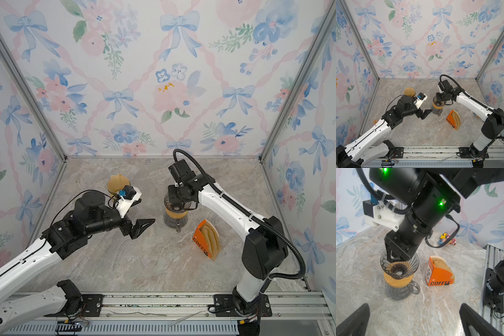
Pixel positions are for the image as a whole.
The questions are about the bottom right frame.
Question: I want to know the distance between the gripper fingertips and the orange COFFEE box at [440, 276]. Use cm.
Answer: ~29.3 cm

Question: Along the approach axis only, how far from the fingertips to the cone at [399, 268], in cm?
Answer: ~21.6 cm

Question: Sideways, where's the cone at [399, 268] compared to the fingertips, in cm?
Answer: left 5.3 cm

